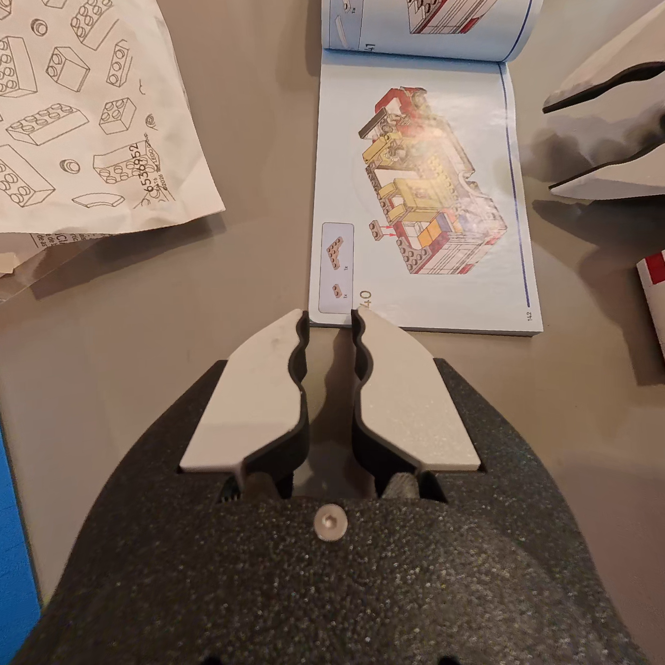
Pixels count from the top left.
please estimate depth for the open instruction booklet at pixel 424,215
Close to 0.166 metres.
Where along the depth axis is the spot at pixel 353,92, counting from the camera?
Estimated at 0.181 metres.
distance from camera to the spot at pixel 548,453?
That's 0.143 metres.
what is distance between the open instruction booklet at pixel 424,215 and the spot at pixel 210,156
~0.136 metres
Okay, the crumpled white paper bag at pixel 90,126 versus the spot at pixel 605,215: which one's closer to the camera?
That's the crumpled white paper bag at pixel 90,126.
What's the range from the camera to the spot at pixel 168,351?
That's 0.145 metres.
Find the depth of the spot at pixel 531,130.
0.187 metres or so.
